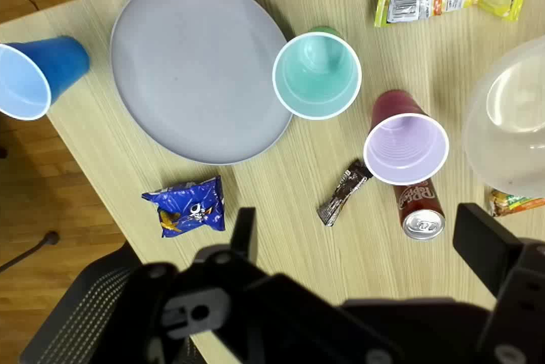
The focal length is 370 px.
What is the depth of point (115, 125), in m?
0.59
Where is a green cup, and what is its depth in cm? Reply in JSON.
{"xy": [316, 69], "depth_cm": 49.0}
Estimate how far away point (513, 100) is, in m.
0.48
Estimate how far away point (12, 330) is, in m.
2.67
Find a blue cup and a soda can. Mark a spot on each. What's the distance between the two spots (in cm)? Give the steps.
Blue cup: pixel (24, 72), depth ≈ 47.9 cm
Soda can: pixel (421, 214), depth ≈ 44.7 cm
Difference in the image plane ≈ 53.3 cm
Depth difference = 47.9 − 44.7 = 3.2 cm
Distance = √(difference in the image plane² + depth difference²) = √(53.3² + 3.2²) = 53.4 cm
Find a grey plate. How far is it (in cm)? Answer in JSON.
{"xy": [195, 47], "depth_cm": 50.2}
